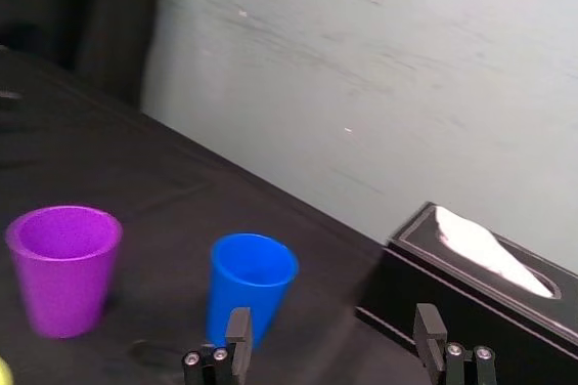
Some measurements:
the purple cup distance to camera: 9.9 in
black tissue box pixel: column 488, row 277
